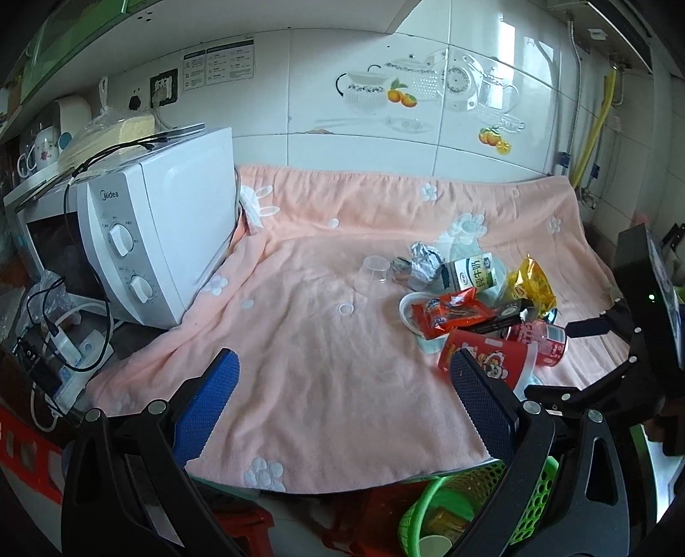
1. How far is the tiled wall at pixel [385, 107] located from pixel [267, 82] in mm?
roughly 250mm
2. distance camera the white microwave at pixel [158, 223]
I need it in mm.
roughly 253mm
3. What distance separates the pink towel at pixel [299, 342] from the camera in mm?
roughly 340mm
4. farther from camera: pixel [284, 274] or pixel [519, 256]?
pixel [519, 256]
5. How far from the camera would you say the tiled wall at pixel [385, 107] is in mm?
roughly 460mm
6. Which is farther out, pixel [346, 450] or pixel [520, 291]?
pixel [520, 291]
